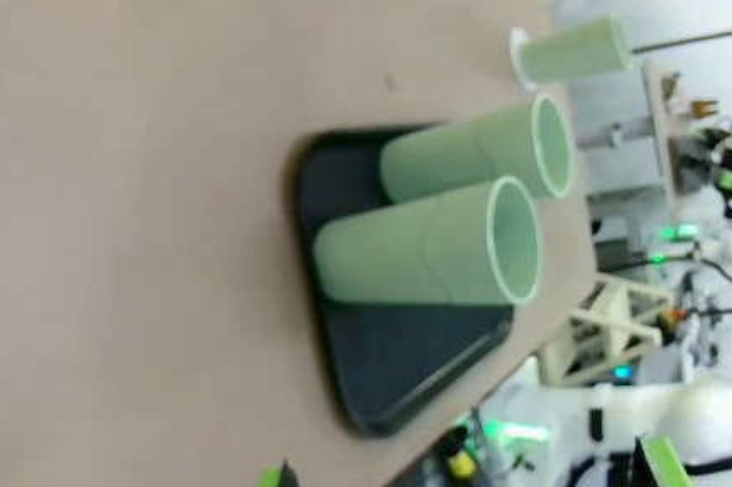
the mint-green cup at column 455, row 247 long side:
16.9 centimetres
the mint-green cup at column 455, row 247 depth (from camera):
39.4 centimetres
the mint-green cup at column 455, row 247 - width:
7.2 centimetres
